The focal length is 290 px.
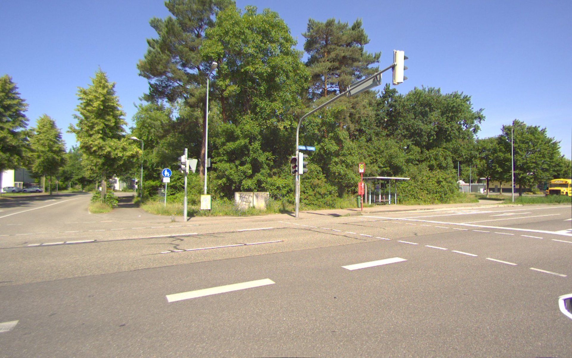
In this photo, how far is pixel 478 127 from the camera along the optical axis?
39619 millimetres

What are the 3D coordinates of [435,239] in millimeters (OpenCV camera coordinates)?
(3887, 1471, 7727)

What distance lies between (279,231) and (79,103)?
2271cm

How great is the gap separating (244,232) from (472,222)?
29.4ft

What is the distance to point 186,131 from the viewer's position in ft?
109

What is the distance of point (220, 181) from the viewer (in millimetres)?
20196

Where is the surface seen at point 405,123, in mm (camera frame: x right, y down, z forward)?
(14484, -6890, 36397)

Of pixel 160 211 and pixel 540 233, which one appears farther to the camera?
pixel 160 211

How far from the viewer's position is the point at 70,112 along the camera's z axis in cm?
2323

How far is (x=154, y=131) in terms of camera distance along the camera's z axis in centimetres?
2921

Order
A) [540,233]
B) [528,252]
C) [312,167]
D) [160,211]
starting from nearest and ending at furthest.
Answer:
[528,252], [540,233], [160,211], [312,167]

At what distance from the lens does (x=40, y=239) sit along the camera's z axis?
8446mm

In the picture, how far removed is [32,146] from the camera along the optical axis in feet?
152

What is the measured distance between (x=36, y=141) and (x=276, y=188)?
56363mm

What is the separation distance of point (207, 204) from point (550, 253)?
15856mm

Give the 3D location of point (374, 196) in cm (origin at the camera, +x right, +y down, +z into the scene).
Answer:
(840, 144, 2845)

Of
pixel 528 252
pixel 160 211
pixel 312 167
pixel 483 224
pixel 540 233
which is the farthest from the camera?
pixel 312 167

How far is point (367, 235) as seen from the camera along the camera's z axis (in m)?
8.51

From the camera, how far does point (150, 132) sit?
33.2 m

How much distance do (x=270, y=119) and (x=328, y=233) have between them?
531 inches

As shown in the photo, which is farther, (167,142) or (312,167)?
(167,142)

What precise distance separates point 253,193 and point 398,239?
12.9 meters

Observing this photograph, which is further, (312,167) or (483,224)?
(312,167)
